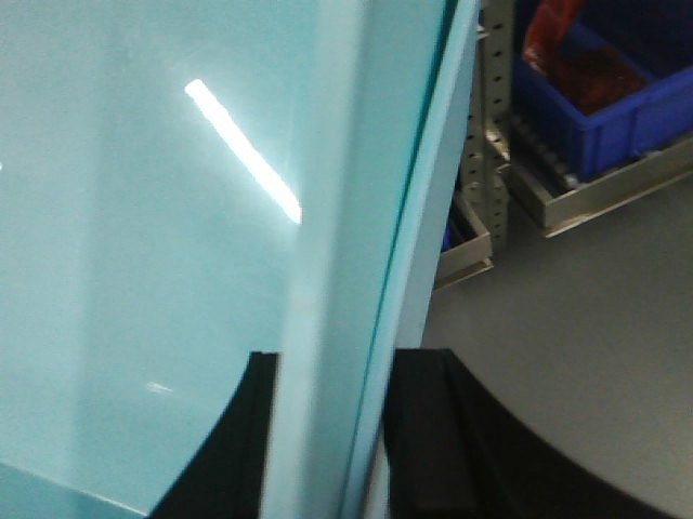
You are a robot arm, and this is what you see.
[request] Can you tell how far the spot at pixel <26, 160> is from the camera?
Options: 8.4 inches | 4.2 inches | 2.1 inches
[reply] 8.4 inches
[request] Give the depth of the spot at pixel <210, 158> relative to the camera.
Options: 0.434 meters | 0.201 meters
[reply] 0.201 meters
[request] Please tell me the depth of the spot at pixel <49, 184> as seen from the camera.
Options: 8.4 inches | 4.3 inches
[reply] 8.4 inches
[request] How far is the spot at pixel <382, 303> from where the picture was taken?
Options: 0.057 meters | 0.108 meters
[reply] 0.108 meters
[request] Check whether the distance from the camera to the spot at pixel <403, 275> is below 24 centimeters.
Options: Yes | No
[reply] Yes
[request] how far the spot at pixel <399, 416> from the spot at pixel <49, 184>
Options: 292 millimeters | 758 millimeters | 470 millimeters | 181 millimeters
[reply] 181 millimeters
